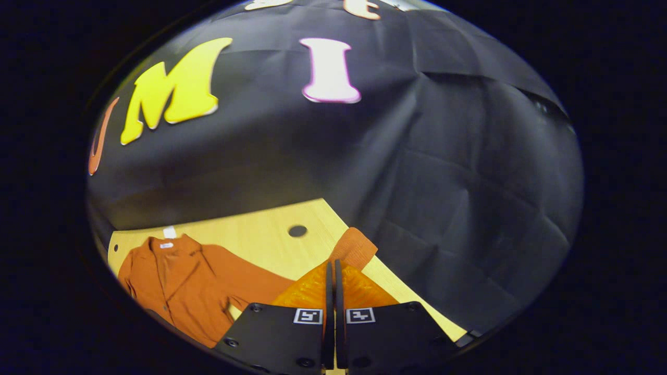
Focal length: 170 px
Query: the depth at point column 304, row 229? Answer in millimeters.
Result: 448
Query: Which is farther from the spot the photo was taken from, point column 202, row 255 or point column 417, row 132?
Result: point column 417, row 132
Query: How far does point column 326, row 111 lie from the point of view of this shot? Answer in millimeters.
Result: 424
Query: Estimate the distance that separates point column 417, row 132 and point column 291, row 133. Answer in millimeters.
Result: 465
Query: What's the camera's distance to point column 433, row 83? Answer in millimeters.
Result: 411
Query: depth from camera for point column 425, row 103
Answer in millimeters.
Result: 476
